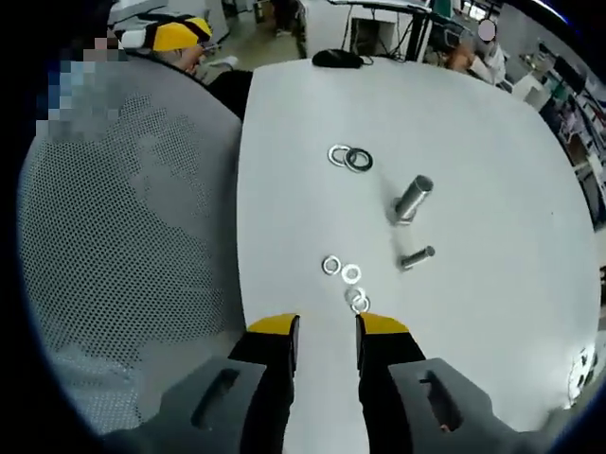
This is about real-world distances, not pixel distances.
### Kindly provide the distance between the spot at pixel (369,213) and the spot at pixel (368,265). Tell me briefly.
Straight line: 58 mm.

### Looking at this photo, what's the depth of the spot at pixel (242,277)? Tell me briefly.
201 mm or so.

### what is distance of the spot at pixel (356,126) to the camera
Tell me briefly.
265 mm or so.

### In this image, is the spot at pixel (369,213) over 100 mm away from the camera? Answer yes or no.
Yes

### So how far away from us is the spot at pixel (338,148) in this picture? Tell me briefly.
249 mm.

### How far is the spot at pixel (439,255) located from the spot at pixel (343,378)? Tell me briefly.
Straight line: 169 mm.

